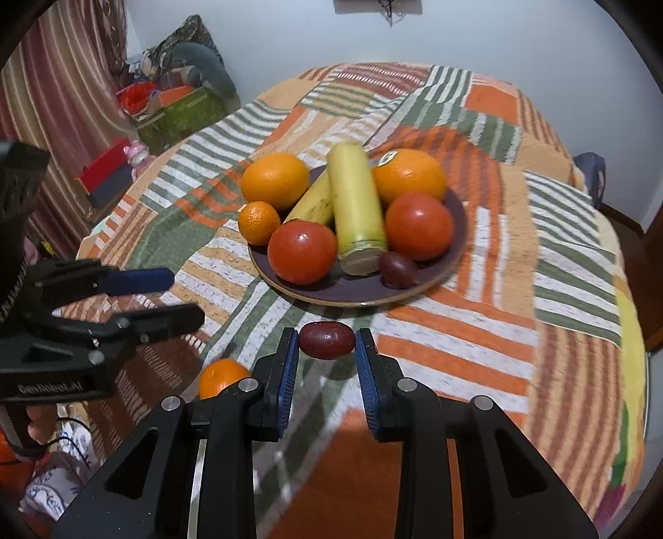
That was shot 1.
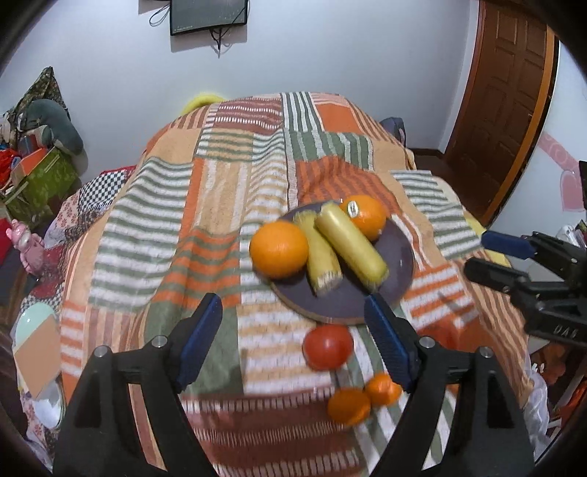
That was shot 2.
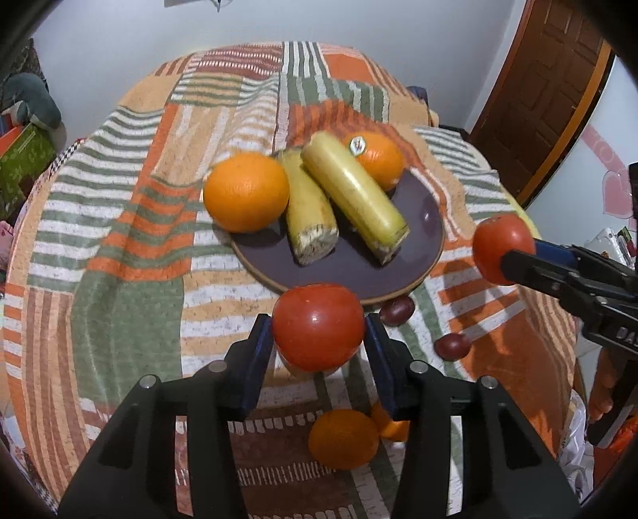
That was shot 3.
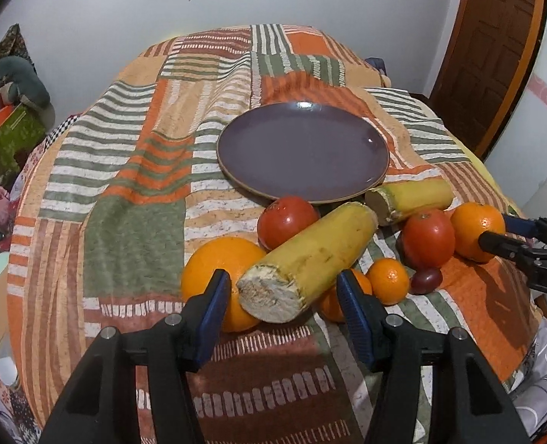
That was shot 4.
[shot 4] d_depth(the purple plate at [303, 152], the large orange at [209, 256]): 11.6 cm
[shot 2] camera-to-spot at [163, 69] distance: 80.3 cm
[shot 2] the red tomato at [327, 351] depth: 17.2 cm
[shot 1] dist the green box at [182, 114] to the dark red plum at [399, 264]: 153.2 cm
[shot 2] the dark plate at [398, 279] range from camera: 24.7 cm
